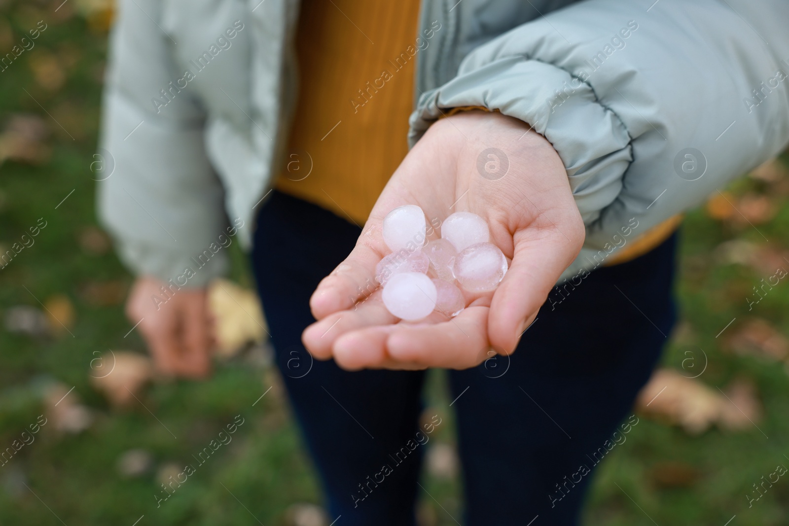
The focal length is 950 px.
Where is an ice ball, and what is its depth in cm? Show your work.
Pixel: (410, 296)
Edges: (382, 293), (436, 299)
Span in pixels = √((436 − 382)² + (299 − 293)²) = 54 px
Physical span ≈ 2.3 cm
Depth = focal length × physical span ÷ span in pixels = 950 × 2.3 ÷ 54 = 40.5 cm
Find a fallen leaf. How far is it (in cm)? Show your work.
Pixel: (698, 403)
Edges: (637, 397), (761, 409)
Span in pixels = √((761 − 637)² + (409 − 397)²) = 125 px
Physical span ≈ 11.3 cm
Depth = focal length × physical span ÷ span in pixels = 950 × 11.3 ÷ 125 = 85.9 cm
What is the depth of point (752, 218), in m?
1.064
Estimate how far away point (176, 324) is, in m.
0.658
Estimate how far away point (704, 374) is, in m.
0.897
